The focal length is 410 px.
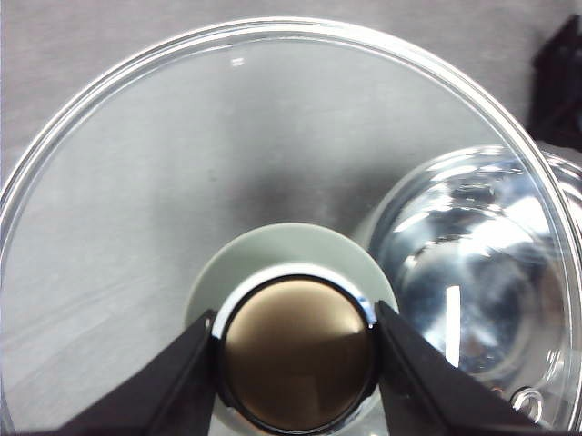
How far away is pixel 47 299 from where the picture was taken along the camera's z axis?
1.397 ft

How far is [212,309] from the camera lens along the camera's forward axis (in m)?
0.12

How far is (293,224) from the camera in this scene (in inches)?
5.27

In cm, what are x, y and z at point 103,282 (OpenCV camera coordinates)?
(-20.8, 6.8, 43.4)

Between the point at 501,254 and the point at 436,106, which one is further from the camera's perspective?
the point at 436,106

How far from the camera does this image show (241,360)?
105 mm

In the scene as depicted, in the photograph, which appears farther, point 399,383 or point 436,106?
point 436,106

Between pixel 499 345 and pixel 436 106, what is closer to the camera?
pixel 499 345

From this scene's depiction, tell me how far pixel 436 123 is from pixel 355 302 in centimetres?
44.5

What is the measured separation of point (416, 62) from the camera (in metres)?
0.17

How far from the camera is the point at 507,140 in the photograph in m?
0.18

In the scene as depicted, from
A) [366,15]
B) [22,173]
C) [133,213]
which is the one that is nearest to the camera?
[22,173]

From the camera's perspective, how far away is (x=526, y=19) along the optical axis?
55.8cm

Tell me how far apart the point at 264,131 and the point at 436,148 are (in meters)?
0.21

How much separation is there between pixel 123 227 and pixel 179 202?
0.07 meters

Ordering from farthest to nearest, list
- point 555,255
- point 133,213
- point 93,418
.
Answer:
point 133,213 > point 555,255 > point 93,418

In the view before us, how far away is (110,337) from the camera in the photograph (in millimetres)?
417

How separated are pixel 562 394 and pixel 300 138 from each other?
15.00 inches

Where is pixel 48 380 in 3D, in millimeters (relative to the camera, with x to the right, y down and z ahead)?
(-246, 158, 402)

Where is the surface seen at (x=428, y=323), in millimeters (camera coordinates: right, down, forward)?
(126, 107, 414)

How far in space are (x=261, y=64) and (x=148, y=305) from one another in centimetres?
32.0

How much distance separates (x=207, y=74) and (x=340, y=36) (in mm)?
391

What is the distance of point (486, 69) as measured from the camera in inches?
20.90
